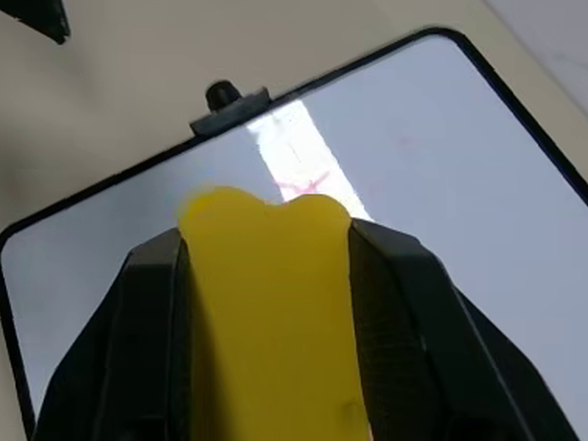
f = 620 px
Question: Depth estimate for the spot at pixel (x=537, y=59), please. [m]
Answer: 0.630 m

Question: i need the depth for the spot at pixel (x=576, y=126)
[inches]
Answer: 23.4 in

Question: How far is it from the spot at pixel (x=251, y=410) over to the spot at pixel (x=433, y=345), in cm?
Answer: 3.3 cm

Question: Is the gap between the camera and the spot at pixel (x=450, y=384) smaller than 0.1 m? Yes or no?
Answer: yes

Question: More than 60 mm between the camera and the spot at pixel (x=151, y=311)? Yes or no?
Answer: yes

